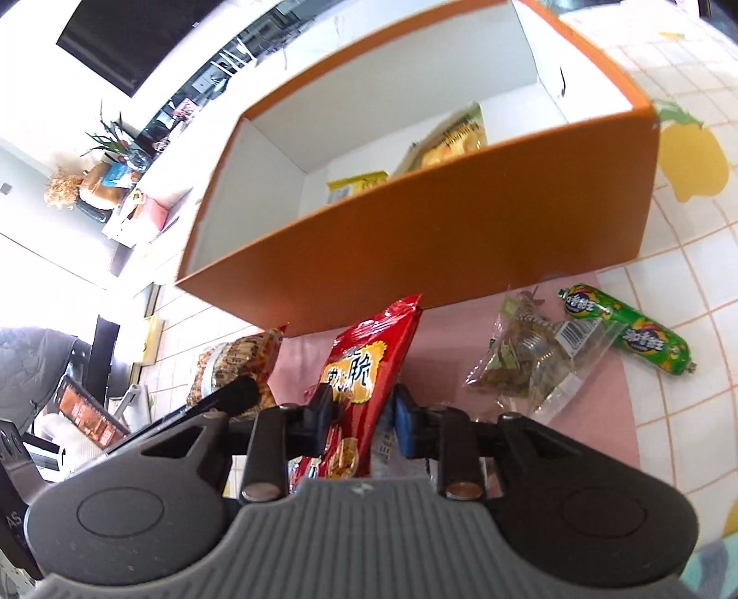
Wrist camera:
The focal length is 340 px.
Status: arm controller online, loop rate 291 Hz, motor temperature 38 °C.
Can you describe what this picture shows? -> A black gripper reaches over a table with a tile-patterned cover, where several wrapped snacks lie in front of an open box with orange-brown sides and a white inside that has a couple of packets in it.
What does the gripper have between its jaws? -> A shiny red snack packet
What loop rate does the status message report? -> 291 Hz
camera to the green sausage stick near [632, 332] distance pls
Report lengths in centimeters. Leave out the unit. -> 14.8
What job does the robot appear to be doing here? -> Putting snack packets into a box
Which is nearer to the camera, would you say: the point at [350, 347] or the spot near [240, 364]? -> point at [350, 347]
